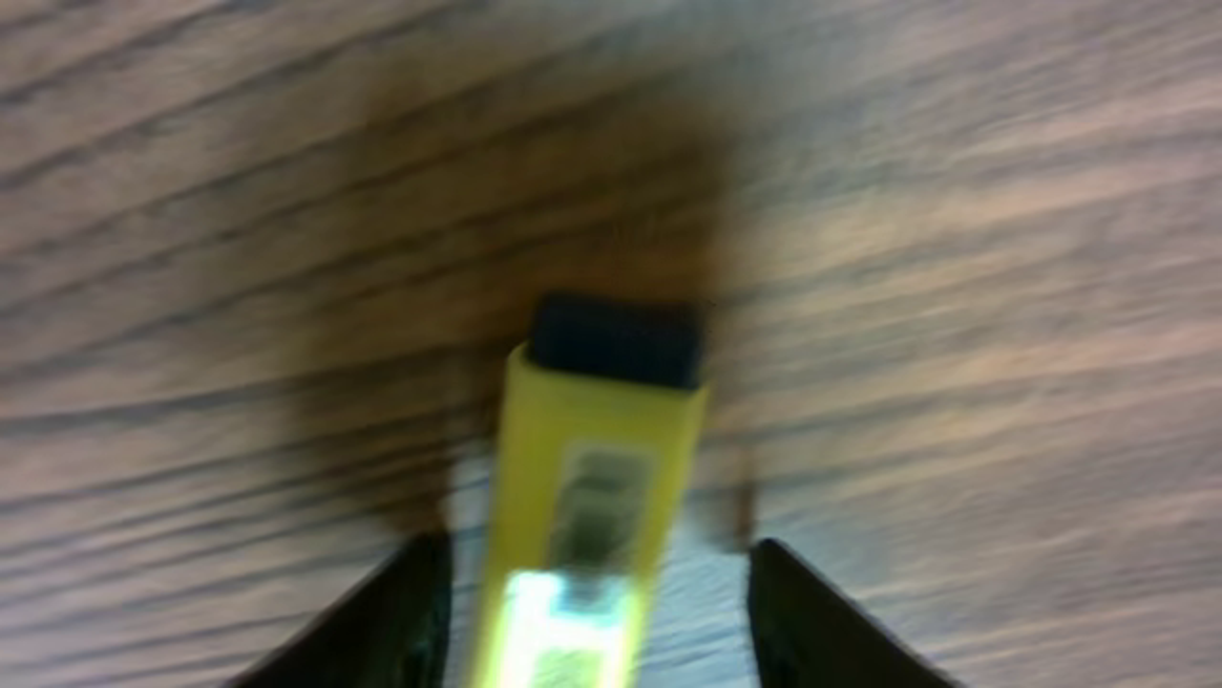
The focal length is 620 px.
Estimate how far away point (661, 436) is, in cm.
7.4
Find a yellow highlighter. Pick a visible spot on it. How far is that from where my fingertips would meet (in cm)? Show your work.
Where the fingertips would meet: pixel (604, 569), depth: about 9.5 cm
Yellow highlighter: pixel (604, 388), depth: about 7.3 cm
Ahead = object depth - fingertip depth = 7.3 - 9.5 = -2.2 cm
Right of the fingertips: about 0.0 cm
Down from the fingertips: about -2.9 cm
Distance = sqrt(ahead^2 + right^2 + down^2) = sqrt((-2.2)^2 + 0.0^2 + (-2.9)^2) = 3.6 cm
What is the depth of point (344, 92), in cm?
7.6
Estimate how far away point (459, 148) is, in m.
0.08
